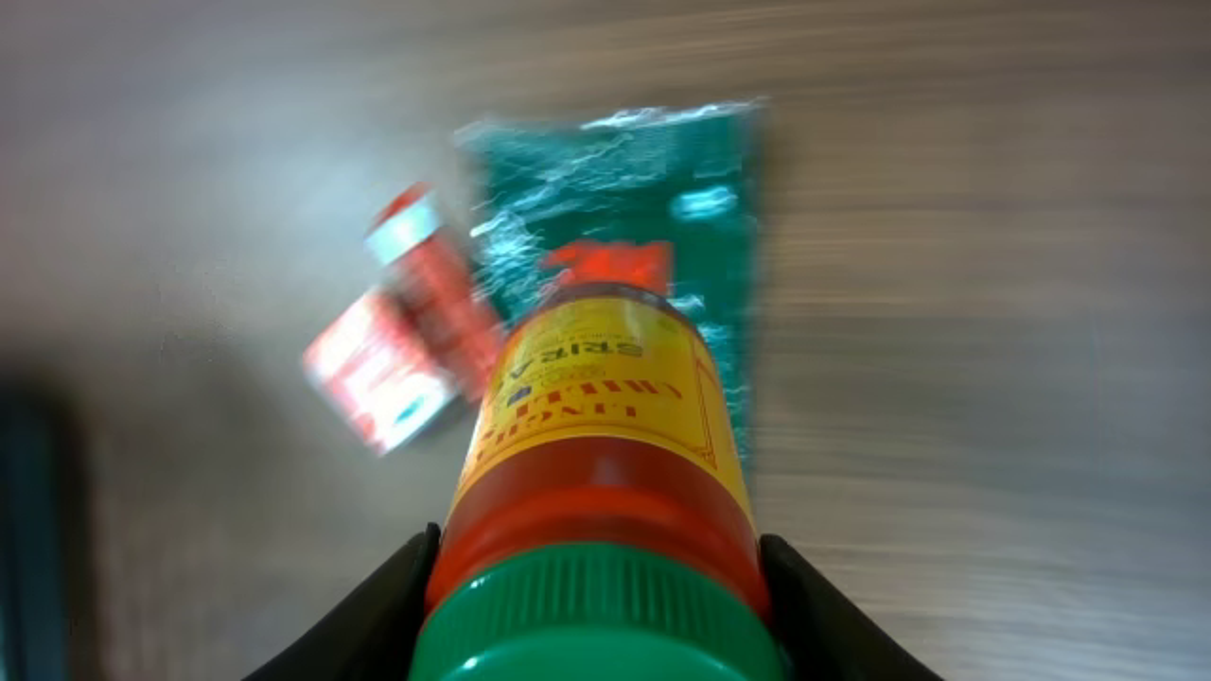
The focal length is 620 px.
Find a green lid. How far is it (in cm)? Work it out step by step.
Position in the image: (581, 611)
Edge pixels: (436, 611), (750, 611)
Size in the image = 750 − 436 = 314 px
True size ≈ 3.6 cm
Distance = focal length × true size ÷ size in the image = 620 × 3.6 ÷ 314 = 7.1 cm
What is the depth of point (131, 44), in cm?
36.5
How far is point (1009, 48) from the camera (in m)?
0.286
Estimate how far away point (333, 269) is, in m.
0.354
